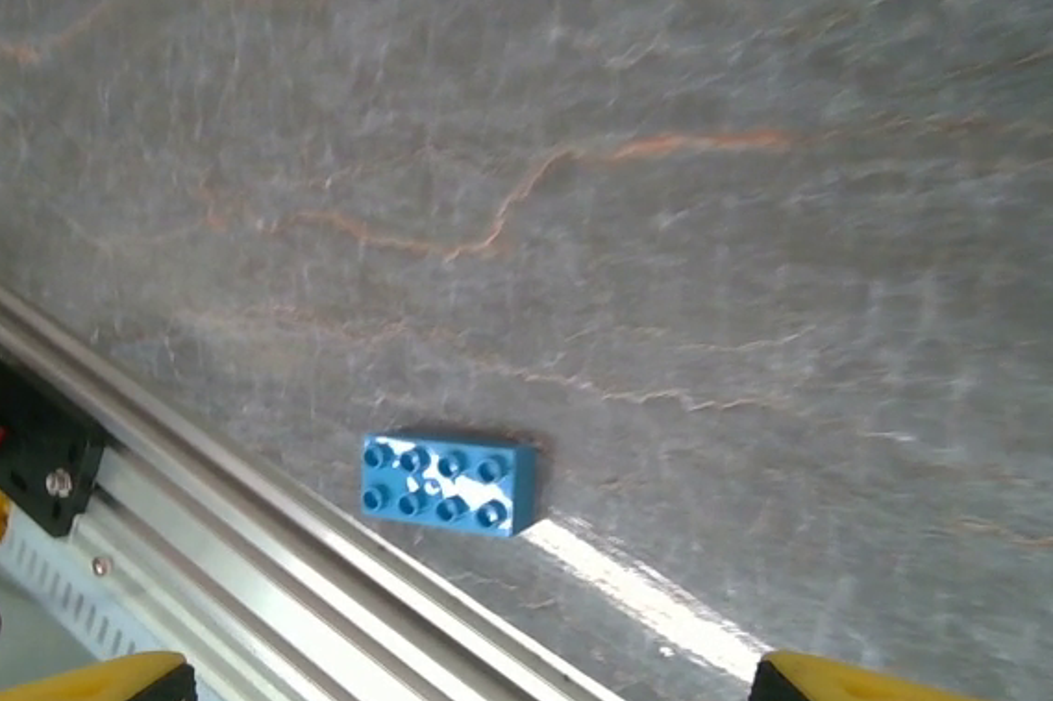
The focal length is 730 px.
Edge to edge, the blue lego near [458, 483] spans 0.033 m.
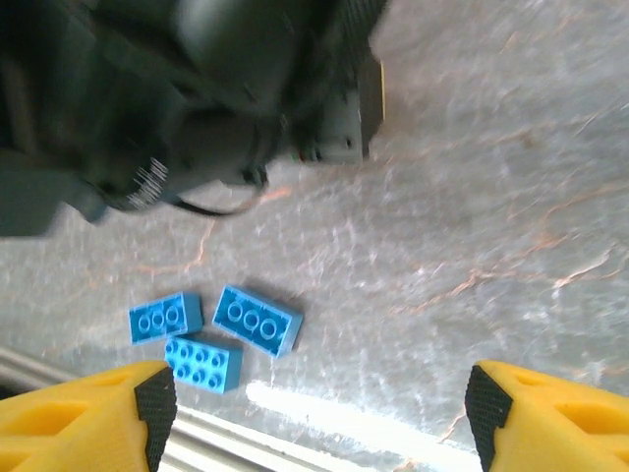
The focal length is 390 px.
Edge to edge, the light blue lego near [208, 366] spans 0.034 m.
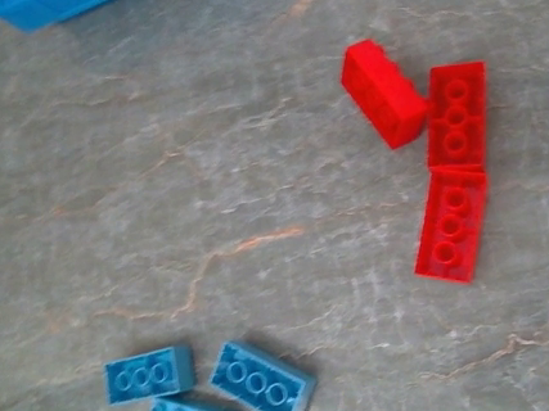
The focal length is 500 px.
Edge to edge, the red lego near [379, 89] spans 0.034 m.
